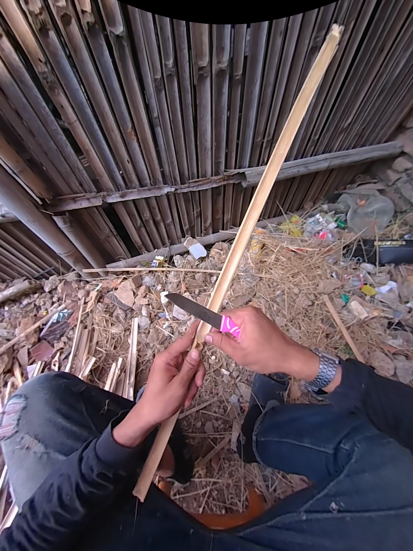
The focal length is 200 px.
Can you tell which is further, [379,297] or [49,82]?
[379,297]

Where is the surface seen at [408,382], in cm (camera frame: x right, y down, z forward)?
(71.3, 37.7, 68.7)

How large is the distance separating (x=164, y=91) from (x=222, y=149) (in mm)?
240

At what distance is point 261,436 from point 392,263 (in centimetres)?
91.6

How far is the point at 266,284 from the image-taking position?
0.89 metres

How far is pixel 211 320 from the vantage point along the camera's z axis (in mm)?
293

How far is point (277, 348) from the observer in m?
0.26

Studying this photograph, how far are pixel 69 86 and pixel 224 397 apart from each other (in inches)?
39.13

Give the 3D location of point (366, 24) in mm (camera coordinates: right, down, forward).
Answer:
(429, -672, 523)

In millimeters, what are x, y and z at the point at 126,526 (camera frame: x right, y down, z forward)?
(-133, 417, 325)

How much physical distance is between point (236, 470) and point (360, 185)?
4.457 feet

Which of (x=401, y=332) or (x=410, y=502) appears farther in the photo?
(x=401, y=332)

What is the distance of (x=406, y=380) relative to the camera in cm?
67.6

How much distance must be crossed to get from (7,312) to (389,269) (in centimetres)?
166.1

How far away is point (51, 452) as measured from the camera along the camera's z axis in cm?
32.0

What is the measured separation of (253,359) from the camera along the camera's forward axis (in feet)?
0.86

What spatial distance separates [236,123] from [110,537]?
0.99 meters

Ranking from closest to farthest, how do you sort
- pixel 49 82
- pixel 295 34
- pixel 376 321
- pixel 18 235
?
pixel 49 82 < pixel 295 34 < pixel 18 235 < pixel 376 321

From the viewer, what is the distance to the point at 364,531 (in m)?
0.25

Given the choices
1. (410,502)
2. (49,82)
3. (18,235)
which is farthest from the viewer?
(18,235)

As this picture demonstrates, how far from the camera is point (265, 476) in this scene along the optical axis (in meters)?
0.60

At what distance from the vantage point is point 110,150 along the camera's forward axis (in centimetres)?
57.2
